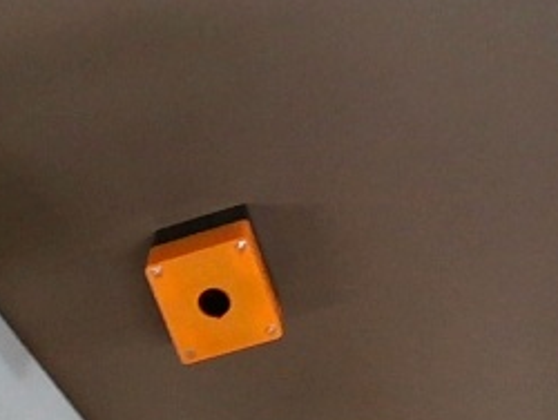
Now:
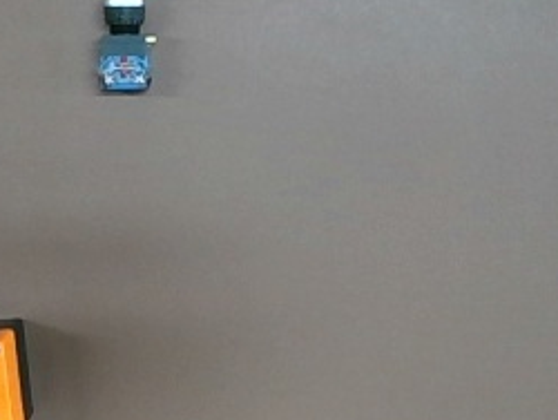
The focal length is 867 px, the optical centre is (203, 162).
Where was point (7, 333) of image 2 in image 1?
[244, 226]
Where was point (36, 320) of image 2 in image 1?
[262, 202]
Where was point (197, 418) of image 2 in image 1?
[450, 263]
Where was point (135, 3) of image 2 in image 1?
out of view
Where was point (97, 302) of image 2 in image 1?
[322, 170]
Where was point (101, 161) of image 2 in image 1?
[295, 22]
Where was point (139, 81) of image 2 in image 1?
out of view
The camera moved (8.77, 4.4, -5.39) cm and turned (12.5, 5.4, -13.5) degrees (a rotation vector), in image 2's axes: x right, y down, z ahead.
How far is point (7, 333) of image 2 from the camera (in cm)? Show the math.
Match in image 1: (244, 226)
Lens distortion: small
Without the rotation = (244, 226) rotated by (-12.5, -5.4, 13.5) degrees = (123, 419)
Parallax in x = 123 - 7 = 116 px
Pixels from centre = 123 - 203 = -80 px
Depth = (focal length * move right - pixels from centre * move ahead) / parallax = (867 * 8.77 - (-80) * (-5.39)) / 116 = (7603.59 - 431.2) / 116 = 7172.39 / 116 = 61.8 cm
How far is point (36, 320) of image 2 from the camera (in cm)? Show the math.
Match in image 1: (262, 202)
Lens distortion: small
Without the rotation = (262, 202) rotated by (-12.5, -5.4, 13.5) degrees = (147, 398)
Parallax in x = 147 - 36 = 111 px
Pixels from centre = 147 - 203 = -56 px
Depth = (focal length * move right - pixels from centre * move ahead) / parallax = (867 * 8.77 - (-56) * (-5.39)) / 111 = (7603.59 - 301.84) / 111 = 7301.75 / 111 = 65.8 cm
